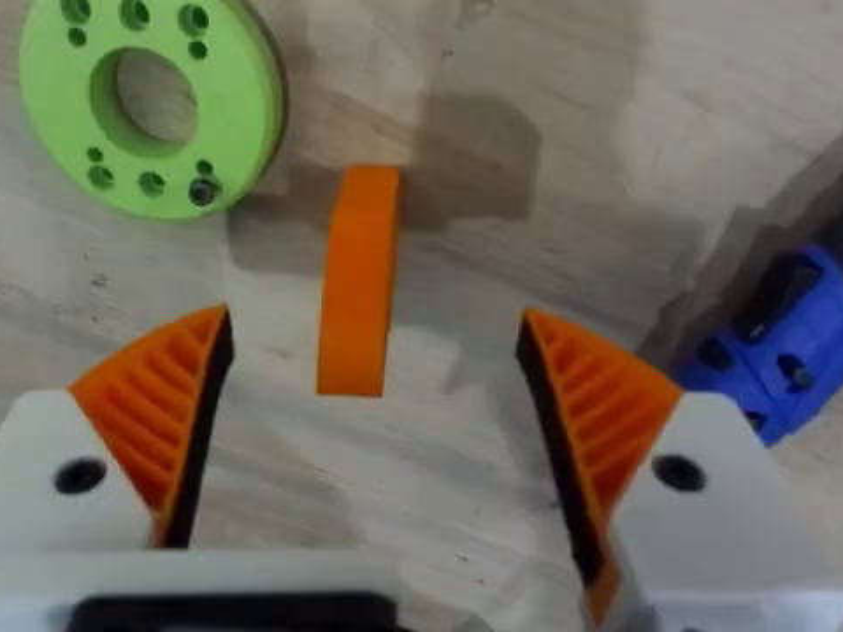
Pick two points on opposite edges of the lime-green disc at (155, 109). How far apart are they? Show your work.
Physical span ≈ 8.9 cm
Endpoints: (28, 109), (283, 109)
Span in the image = 283 - 28 = 255 px
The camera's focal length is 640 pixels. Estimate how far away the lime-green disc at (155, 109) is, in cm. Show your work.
Depth = focal length × physical span / span in the image = 640 × 8.9 / 255 = 22.3 cm
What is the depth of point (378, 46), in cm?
22.0
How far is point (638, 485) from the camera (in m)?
0.107
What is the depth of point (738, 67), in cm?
21.3
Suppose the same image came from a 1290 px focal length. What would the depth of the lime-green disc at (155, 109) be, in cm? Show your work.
Depth = focal length × physical span / span in the image = 1290 × 8.9 / 255 = 45.0 cm
